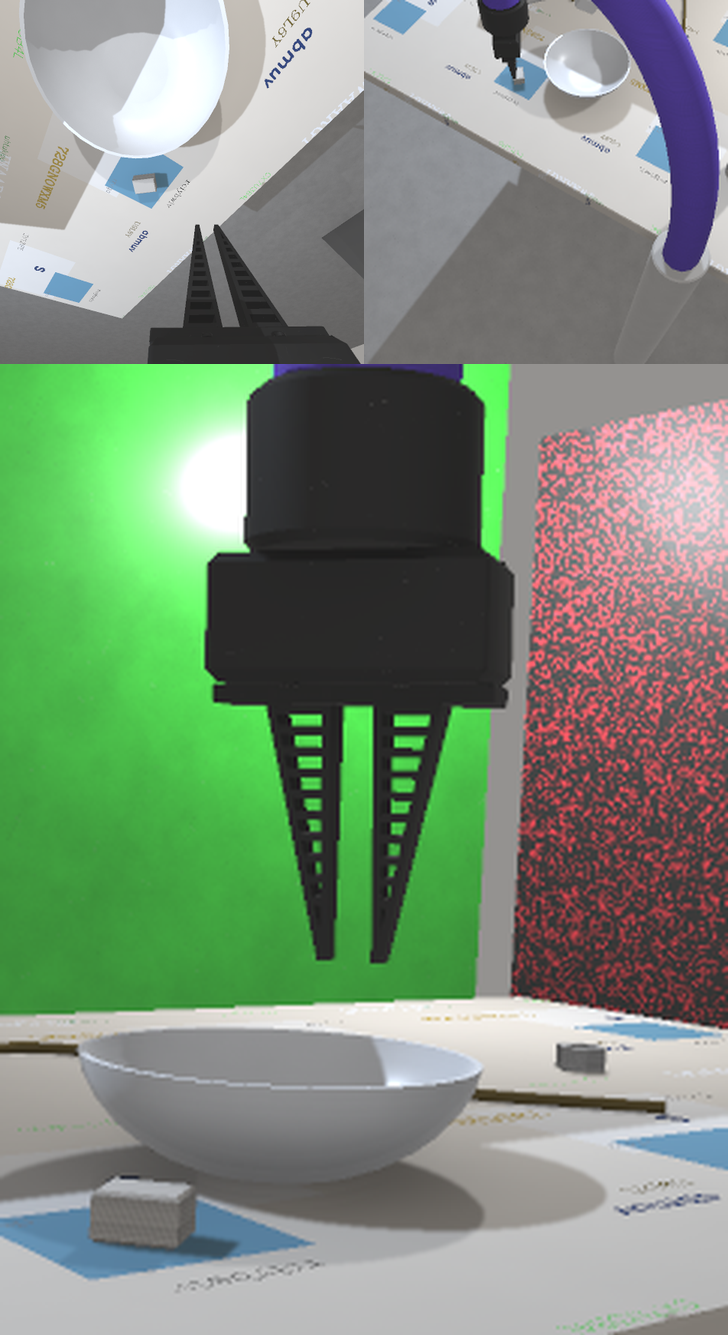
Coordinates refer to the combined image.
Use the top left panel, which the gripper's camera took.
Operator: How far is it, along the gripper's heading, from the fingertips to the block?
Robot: roughly 7.5 centimeters
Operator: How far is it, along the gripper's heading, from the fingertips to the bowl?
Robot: roughly 9.1 centimeters
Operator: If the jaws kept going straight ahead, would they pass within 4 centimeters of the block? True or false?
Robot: false
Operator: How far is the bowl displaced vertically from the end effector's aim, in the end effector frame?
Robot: up: 12.5 centimeters
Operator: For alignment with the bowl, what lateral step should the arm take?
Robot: left: 7.4 centimeters
